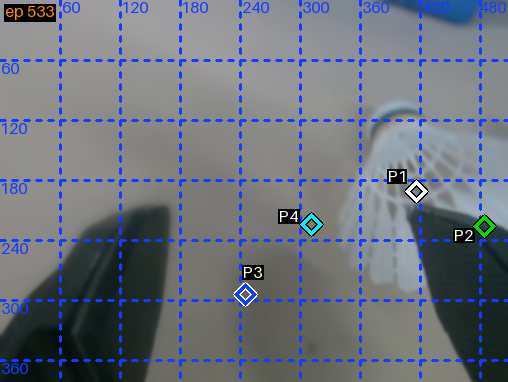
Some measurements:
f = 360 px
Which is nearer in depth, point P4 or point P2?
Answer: Point P2 is closer to the camera.
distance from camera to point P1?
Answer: Maybe 15.9cm.
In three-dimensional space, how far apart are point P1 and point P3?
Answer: About 9.3cm apart.
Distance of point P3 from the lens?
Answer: I'd say 11.6cm.
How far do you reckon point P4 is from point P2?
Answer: Best guess: 6.9cm.
